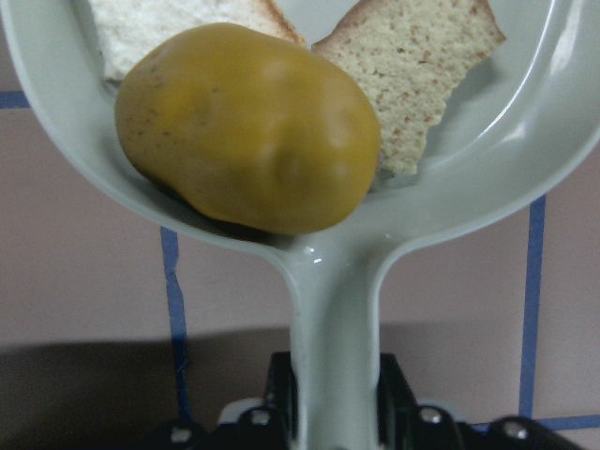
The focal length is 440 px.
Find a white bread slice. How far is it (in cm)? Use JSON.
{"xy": [407, 51], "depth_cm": 19.2}
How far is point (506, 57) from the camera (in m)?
0.198
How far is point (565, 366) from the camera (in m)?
0.306
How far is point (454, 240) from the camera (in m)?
0.288
